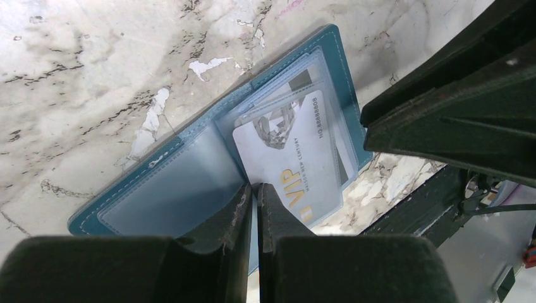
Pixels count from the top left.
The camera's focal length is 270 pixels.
**Is the thin card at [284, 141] sitting more than 4.4cm off the gripper's centerline? Answer yes or no.**
no

**After the gripper moves 3cm in its pointing direction, are the fingertips short of the point level with the thin card? Answer yes or no.**
no

**Taking the thin card as reference, does the card holder at [183, 183] lie to the right or left of it in the picture?**
left

